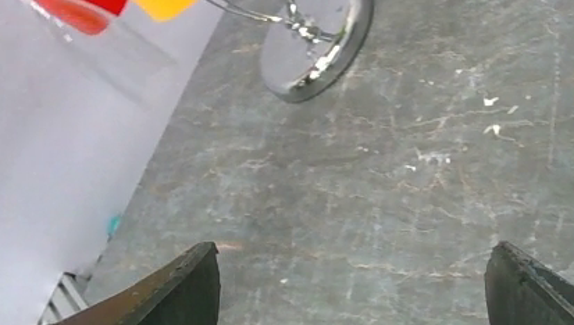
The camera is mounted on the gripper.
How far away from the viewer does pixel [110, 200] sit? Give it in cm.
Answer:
89.4 centimeters.
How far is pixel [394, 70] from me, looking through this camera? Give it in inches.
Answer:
20.4 inches.
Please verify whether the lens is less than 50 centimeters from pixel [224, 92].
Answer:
No.
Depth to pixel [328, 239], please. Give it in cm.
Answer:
49.3 centimeters.
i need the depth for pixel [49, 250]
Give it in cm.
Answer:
86.5 centimeters.
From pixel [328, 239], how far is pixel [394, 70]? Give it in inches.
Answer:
6.2 inches.
